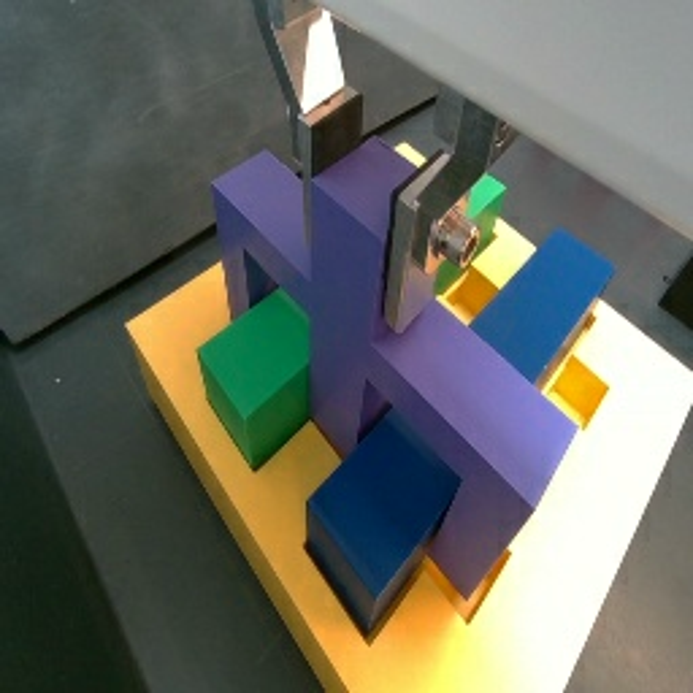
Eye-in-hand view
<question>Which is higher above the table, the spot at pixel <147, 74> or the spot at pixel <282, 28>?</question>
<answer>Of the spot at pixel <147, 74> and the spot at pixel <282, 28>, the spot at pixel <282, 28> is higher.</answer>
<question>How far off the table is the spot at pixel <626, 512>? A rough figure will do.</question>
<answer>Measured up from the table, the spot at pixel <626, 512> is at 5cm.</answer>
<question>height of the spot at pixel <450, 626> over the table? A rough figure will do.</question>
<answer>Measured up from the table, the spot at pixel <450, 626> is at 5cm.</answer>
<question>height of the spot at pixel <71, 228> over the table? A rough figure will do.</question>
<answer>Measured up from the table, the spot at pixel <71, 228> is at 4cm.</answer>
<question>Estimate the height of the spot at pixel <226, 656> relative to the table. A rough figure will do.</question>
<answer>Relative to the table, the height of the spot at pixel <226, 656> is 0cm.</answer>
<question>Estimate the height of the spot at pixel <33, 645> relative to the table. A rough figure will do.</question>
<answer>The spot at pixel <33, 645> is 7cm above the table.</answer>
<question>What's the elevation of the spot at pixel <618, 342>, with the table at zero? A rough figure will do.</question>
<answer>The spot at pixel <618, 342> is 5cm above the table.</answer>
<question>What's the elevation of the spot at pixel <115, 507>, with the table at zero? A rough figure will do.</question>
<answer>Relative to the table, the height of the spot at pixel <115, 507> is 0cm.</answer>
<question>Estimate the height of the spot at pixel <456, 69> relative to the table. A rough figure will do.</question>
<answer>Measured up from the table, the spot at pixel <456, 69> is at 20cm.</answer>
